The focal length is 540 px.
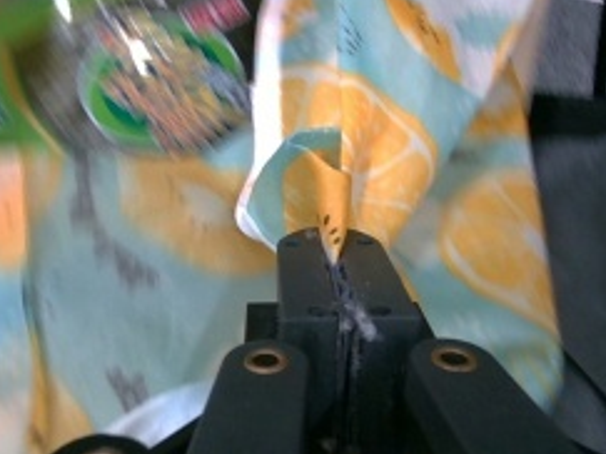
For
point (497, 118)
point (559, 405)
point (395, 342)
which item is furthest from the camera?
point (559, 405)

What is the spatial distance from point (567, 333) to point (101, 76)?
0.194 m

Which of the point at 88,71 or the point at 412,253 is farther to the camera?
the point at 88,71

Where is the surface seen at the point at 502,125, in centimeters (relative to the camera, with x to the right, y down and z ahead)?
(6.1, -3.1, 16.9)

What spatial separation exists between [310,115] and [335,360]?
0.071m

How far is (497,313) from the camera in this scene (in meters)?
0.129

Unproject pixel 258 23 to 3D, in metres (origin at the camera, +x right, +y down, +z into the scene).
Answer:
(-0.015, -0.067, 0.180)

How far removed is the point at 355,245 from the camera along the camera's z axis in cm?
11.0

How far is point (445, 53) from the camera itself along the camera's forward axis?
16.3 cm

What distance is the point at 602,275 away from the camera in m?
0.225

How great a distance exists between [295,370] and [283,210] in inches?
2.44

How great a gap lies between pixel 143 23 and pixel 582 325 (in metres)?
0.198

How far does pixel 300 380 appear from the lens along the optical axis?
2.68 inches

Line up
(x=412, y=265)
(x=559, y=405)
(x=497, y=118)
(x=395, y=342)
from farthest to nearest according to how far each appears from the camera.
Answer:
1. (x=559, y=405)
2. (x=497, y=118)
3. (x=412, y=265)
4. (x=395, y=342)

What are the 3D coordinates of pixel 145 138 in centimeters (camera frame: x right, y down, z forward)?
(-4.7, -2.7, 16.1)

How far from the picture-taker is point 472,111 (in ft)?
0.524

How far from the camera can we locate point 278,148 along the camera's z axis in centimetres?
13.0

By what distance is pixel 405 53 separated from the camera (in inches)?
6.22

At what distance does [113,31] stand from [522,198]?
0.453 ft

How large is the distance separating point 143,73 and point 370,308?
123mm

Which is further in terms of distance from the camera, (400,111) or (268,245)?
(400,111)

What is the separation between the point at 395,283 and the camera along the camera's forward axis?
91mm
